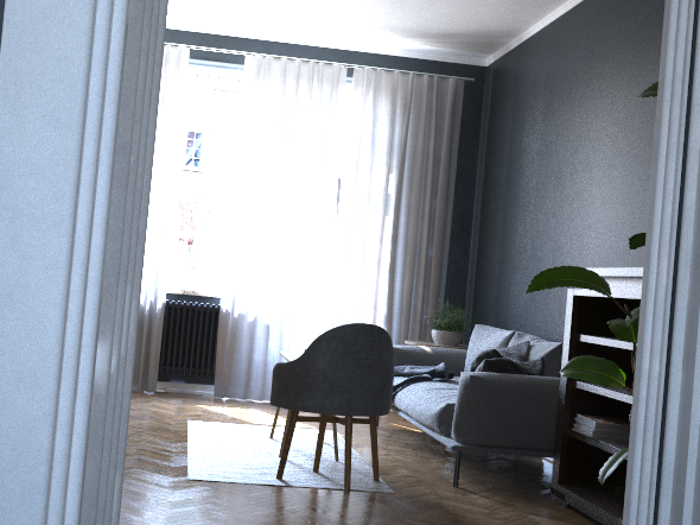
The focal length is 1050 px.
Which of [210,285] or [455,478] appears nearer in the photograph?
[455,478]

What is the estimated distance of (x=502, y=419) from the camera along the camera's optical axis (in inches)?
212

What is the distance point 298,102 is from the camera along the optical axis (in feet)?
28.0

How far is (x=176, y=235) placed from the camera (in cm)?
876

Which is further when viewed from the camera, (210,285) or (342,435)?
(210,285)

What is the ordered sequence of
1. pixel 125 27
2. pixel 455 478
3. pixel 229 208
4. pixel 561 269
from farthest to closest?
pixel 229 208 → pixel 455 478 → pixel 561 269 → pixel 125 27

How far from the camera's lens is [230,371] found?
8.43 m

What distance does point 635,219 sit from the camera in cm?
569

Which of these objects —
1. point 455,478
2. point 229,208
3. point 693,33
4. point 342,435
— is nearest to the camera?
point 693,33

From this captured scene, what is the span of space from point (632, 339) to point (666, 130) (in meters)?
1.23

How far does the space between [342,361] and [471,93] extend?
4.45m

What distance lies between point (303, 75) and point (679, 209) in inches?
266

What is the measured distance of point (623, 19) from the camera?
6110mm

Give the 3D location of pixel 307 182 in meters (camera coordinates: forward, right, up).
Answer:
(8.53, -0.34, 0.65)

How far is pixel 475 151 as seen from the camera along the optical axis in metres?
8.94

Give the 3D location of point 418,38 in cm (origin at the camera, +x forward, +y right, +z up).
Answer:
(840, 54, 179)

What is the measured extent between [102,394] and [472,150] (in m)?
7.33

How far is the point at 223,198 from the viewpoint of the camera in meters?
8.83

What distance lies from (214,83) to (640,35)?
160 inches

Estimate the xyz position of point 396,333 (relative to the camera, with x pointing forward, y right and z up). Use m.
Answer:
(8.65, 0.38, -0.58)

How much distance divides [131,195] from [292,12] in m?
6.29

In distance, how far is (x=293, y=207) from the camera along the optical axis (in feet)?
28.0

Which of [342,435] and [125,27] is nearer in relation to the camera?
[125,27]
